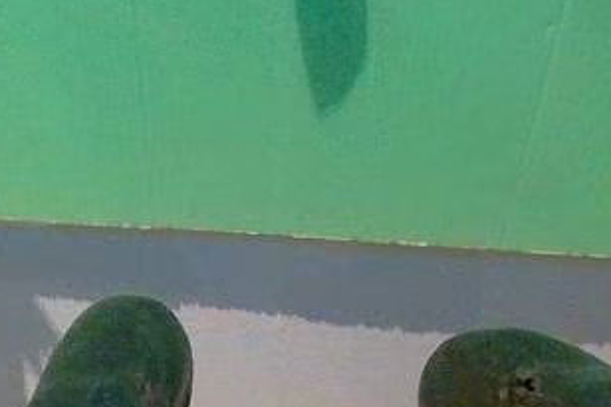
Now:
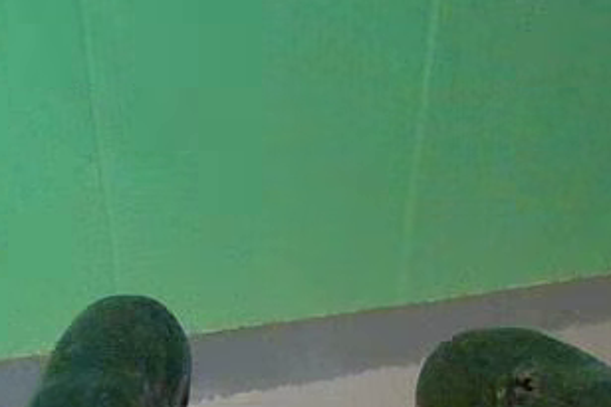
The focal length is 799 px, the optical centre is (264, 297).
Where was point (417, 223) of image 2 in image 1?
out of view
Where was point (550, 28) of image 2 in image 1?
out of view
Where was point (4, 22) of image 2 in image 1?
out of view
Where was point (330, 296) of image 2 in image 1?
out of view
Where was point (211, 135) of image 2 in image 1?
out of view
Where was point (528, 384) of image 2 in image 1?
on the gripper
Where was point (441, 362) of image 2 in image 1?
on the gripper
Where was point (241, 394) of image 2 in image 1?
out of view
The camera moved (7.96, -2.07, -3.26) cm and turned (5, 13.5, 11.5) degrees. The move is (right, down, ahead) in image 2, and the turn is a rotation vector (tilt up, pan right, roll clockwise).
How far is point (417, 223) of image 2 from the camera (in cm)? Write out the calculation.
In image 1: out of view, so can't triangulate
Depth ≈ 31.9 cm
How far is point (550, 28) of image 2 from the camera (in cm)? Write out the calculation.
In image 1: out of view, so can't triangulate
Depth ≈ 28.4 cm
